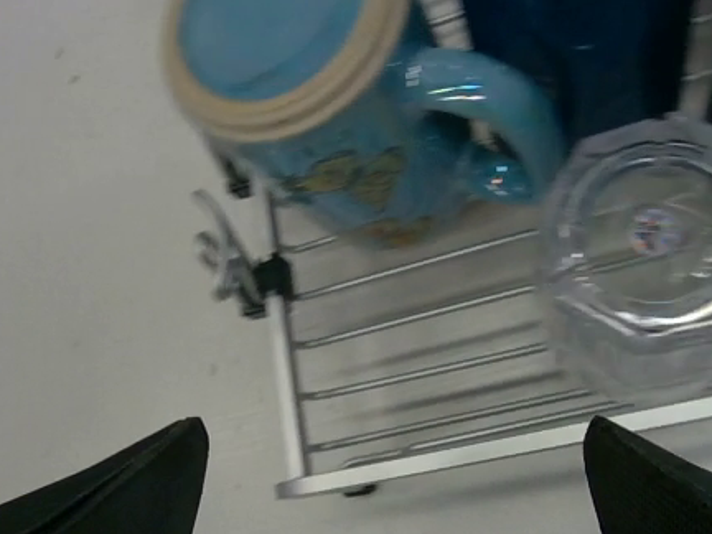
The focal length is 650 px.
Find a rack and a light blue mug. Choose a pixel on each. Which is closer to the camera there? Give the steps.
Rack: pixel (414, 370), depth ≈ 32.9 cm
Light blue mug: pixel (305, 63), depth ≈ 18.2 cm
Depths: 18.2 < 32.9
Closer to the camera: light blue mug
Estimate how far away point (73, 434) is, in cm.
38.7
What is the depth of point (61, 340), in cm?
40.1
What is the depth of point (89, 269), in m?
0.403
